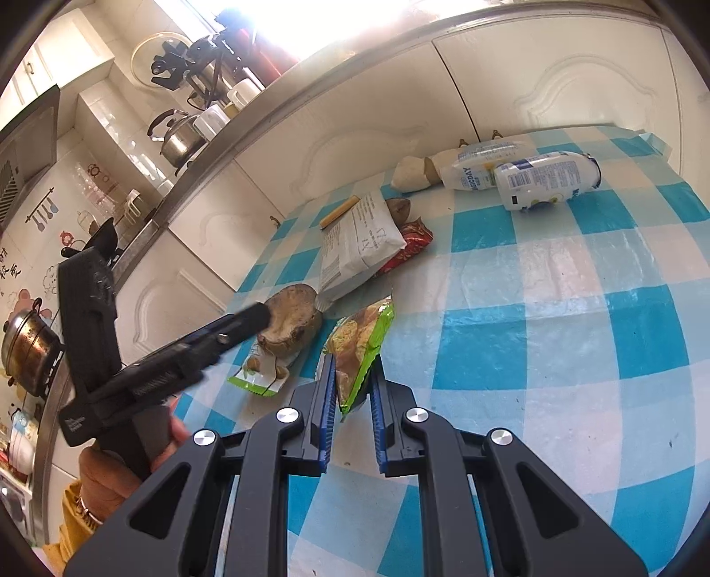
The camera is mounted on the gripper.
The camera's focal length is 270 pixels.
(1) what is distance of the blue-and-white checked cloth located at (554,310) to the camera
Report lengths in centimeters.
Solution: 13.3cm
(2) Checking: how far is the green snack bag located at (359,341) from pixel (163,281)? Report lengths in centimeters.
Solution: 80.1cm
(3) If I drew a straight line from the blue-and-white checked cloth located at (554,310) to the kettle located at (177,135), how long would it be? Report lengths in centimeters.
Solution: 103.5cm
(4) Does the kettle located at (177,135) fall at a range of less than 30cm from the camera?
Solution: no
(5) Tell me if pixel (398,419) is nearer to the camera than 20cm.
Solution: yes
